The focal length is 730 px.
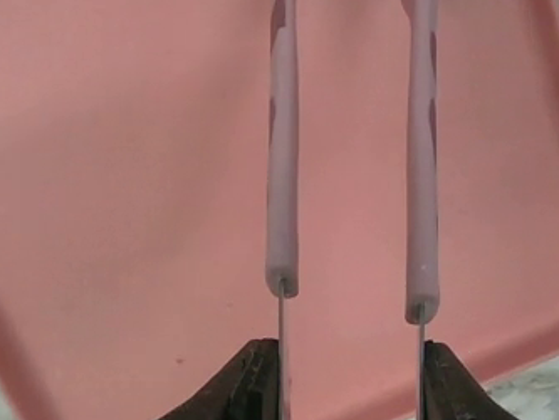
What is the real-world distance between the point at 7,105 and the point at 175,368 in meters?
0.10

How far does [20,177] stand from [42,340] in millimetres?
57

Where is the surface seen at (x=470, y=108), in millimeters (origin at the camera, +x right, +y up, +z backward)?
(67, 36, -252)

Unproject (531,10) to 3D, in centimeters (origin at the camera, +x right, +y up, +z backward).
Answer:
(8.6, 6.8, -24.4)

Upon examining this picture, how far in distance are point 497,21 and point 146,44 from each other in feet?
0.38

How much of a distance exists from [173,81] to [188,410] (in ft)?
0.53

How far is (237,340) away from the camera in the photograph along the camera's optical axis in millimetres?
266

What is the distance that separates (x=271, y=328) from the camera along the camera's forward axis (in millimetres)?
266

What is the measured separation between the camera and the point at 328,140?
0.25 meters

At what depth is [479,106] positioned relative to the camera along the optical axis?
9.93 inches

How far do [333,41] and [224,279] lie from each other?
9.0 cm

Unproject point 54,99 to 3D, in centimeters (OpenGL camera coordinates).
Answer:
(-7.1, 3.5, -24.7)

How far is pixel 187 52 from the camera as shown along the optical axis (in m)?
0.25

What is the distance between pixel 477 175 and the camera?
25.7 cm

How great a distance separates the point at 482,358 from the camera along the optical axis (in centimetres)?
27.0

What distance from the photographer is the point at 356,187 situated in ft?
0.84

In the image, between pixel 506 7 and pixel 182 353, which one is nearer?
pixel 506 7

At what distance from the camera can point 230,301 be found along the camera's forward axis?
26.3cm

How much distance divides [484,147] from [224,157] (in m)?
0.09

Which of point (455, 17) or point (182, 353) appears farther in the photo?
point (182, 353)
